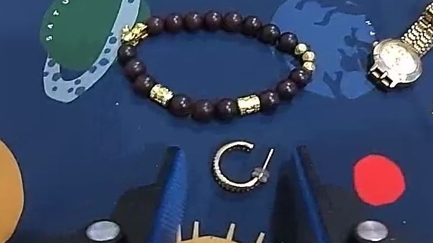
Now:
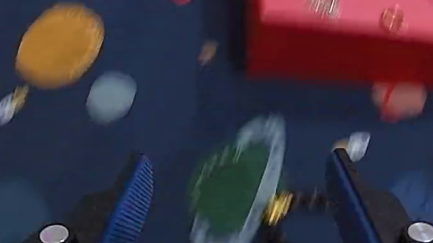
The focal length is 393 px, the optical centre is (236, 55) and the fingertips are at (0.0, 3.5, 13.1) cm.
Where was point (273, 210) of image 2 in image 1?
[127, 36]
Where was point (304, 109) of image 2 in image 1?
out of view
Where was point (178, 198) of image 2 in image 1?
[33, 45]
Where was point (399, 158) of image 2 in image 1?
out of view
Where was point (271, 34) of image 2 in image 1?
out of view
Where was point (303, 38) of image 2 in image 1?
out of view
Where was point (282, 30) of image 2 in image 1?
out of view
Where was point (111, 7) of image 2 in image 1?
out of view
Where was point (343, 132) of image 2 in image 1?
out of view
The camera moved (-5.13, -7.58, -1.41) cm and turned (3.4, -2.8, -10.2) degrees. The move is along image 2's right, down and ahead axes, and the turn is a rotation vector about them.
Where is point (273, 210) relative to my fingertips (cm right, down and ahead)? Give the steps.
Same point in image 1: (127, 36)
Lens distortion: large, but it has little effect on this depth
With the camera's turn undone = (127, 36) rotated by (-3.4, 2.8, 10.2) degrees = (151, 42)
Parallax in y = 42 - 210 = -168 px
Pixels from centre = 42 - 55 = -13 px
Depth = (focal length * move down - pixels from centre * move ahead) / parallax = (393 * (-7.58) - (-13) * (-1.41)) / (-168) = (-2978.94 - 18.33) / (-168) = -2997.27 / (-168) = 17.8 cm
Right of the camera: about 1.8 cm
Down from the camera: about 7.5 cm
From the fingertips = (right, down, depth) - fingertips = (1.8, 7.5, 17.8) - (0.0, 3.5, 13.1) = (1.8, 4.0, 4.7) cm
Between the fingers? no
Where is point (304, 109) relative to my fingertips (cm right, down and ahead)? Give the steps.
Same point in image 1: out of view, so can't triangulate
Depth: about 20.5 cm
Right of the camera = (x - centre x) * depth / focal length = (304 - 236) * 20.5 / 393 = 3.5 cm
Down from the camera = (y - centre y) * depth / focal length = (109 - 55) * 20.5 / 393 = 2.8 cm
From the fingertips = (right, down, depth) - fingertips = (3.5, 2.8, 20.5) - (0.0, 3.5, 13.1) = (3.5, -0.7, 7.4) cm
Between the fingers? no
